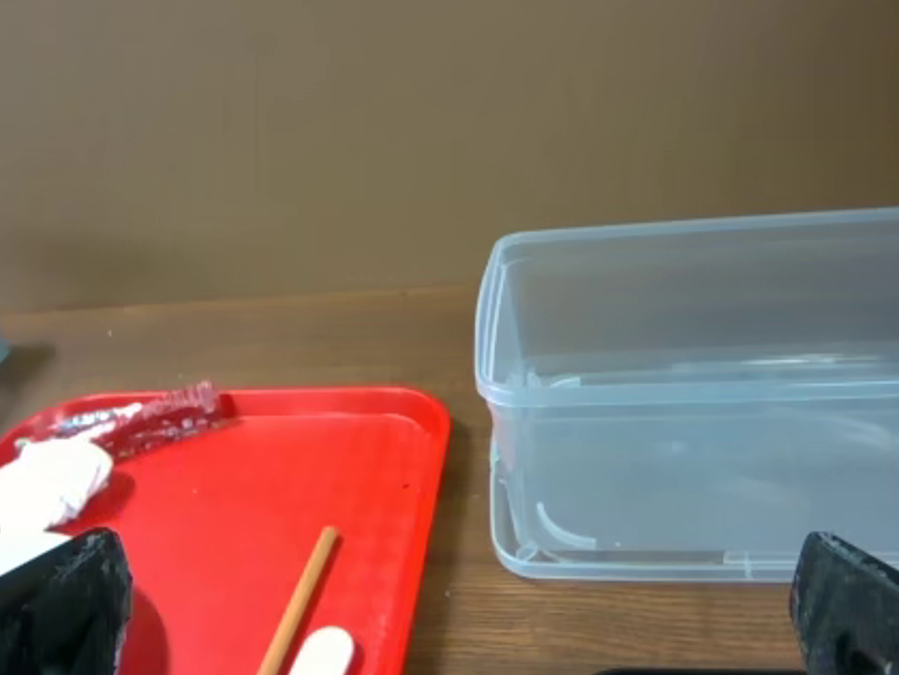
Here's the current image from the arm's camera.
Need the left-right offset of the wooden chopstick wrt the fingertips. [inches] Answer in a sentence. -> It comes to 3.1 inches left.
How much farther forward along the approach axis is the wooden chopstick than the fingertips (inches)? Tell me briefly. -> About 5.1 inches.
